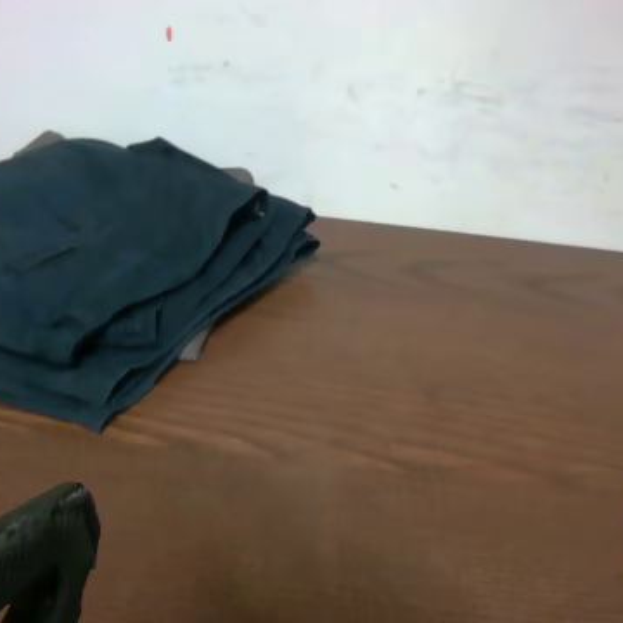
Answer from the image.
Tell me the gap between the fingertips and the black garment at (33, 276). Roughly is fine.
35 centimeters
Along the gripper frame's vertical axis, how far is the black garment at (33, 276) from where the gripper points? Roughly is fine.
7 centimeters down
